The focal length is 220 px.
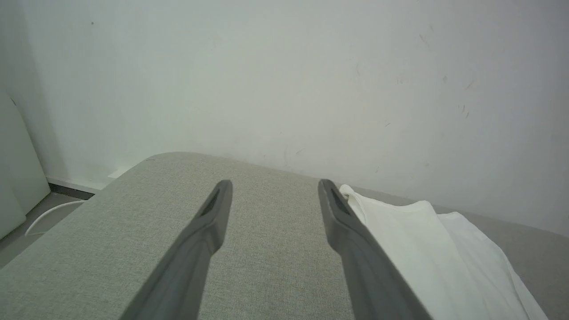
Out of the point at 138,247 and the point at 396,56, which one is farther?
the point at 396,56

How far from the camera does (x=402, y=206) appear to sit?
42.2 centimetres

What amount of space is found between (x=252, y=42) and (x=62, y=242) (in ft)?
1.579

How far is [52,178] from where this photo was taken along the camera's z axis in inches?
30.13

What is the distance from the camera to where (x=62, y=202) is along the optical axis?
29.01 inches

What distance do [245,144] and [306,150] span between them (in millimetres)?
176

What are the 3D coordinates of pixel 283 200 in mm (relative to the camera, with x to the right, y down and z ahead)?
(3, 78, 372)

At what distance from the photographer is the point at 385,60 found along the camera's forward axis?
0.485 meters

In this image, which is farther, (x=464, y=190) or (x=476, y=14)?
(x=464, y=190)

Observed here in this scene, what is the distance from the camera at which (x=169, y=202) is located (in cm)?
32.3

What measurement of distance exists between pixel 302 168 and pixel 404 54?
379mm

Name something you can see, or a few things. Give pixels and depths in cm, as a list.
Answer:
- garment (422,240): 33.7 cm

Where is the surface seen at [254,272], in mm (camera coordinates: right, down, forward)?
(-31, 132, 244)

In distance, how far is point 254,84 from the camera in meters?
0.545

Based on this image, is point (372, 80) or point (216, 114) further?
point (216, 114)

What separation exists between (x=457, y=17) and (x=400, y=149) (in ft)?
1.029

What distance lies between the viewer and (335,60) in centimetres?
49.6

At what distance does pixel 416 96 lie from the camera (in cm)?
51.2
